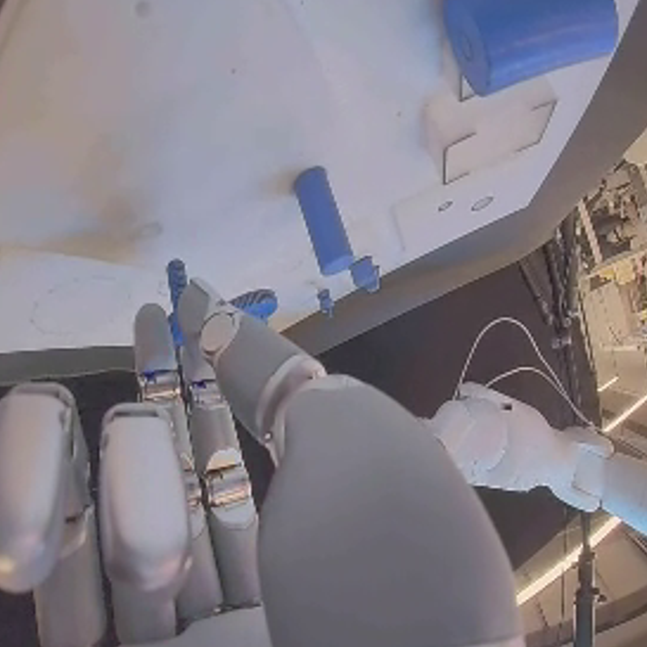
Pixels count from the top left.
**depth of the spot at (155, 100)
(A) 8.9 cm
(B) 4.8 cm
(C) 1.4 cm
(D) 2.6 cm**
A

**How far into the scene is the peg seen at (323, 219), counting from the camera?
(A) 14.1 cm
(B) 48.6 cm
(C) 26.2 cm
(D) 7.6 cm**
A

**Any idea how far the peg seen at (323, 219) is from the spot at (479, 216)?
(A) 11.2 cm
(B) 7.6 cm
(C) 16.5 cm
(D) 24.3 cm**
D

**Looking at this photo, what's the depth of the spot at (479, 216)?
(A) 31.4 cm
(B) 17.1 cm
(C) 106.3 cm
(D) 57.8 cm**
A

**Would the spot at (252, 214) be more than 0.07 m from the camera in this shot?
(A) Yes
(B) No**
A

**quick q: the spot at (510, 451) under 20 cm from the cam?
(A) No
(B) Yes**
A

